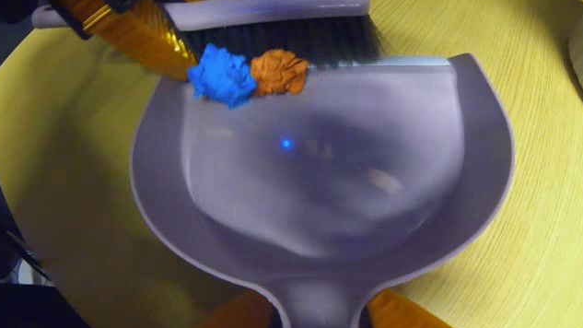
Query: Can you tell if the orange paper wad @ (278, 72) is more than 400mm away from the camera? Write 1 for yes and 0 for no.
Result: 0
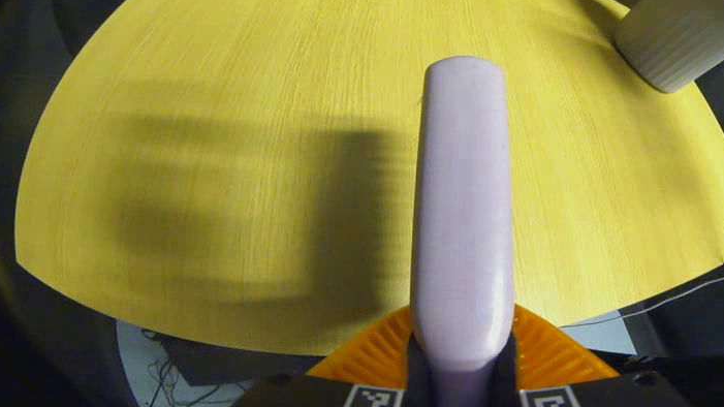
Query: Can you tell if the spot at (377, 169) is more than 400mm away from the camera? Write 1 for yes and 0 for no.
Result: 0
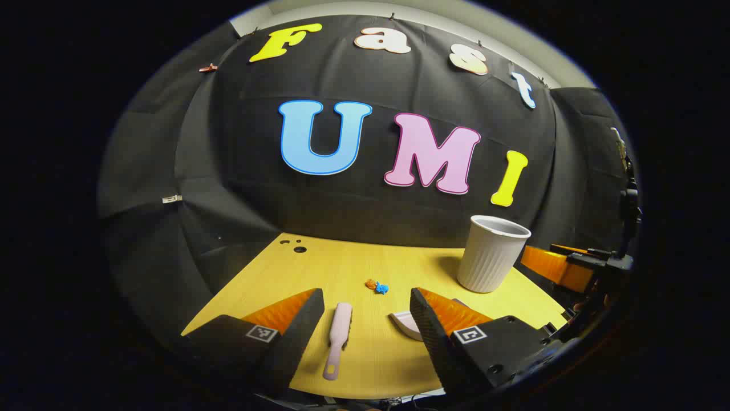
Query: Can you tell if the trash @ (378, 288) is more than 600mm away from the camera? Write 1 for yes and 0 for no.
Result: 0
